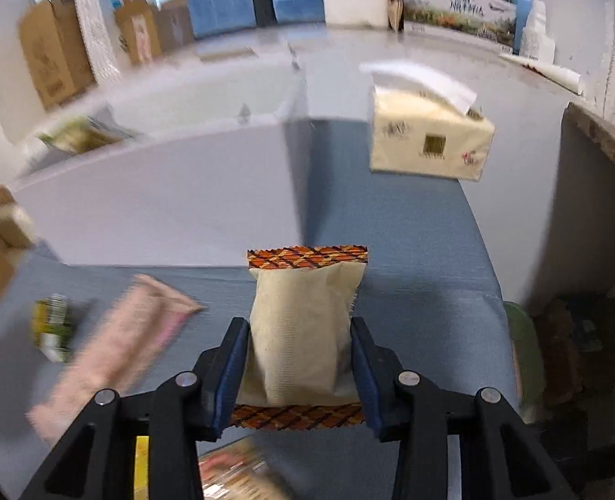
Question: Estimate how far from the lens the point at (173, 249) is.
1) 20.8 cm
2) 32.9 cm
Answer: 1

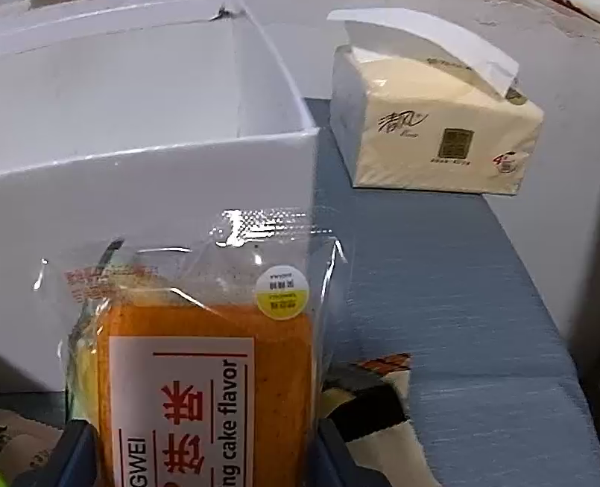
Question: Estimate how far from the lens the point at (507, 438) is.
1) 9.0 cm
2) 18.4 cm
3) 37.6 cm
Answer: 2

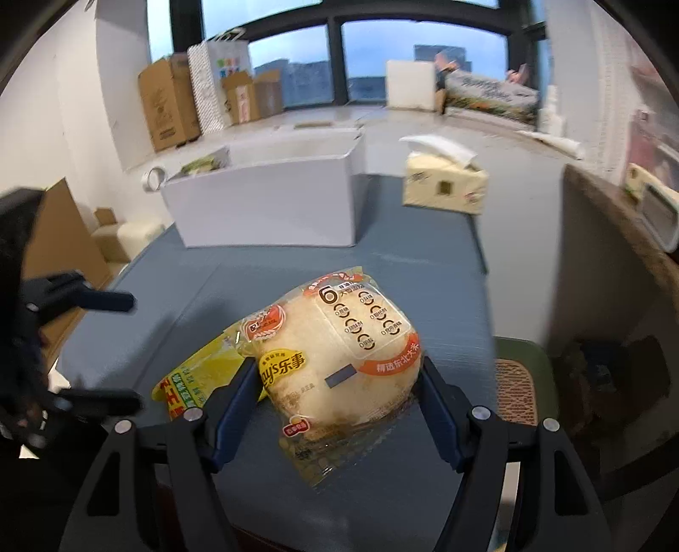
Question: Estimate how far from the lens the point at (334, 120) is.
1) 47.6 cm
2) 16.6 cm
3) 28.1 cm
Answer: 1

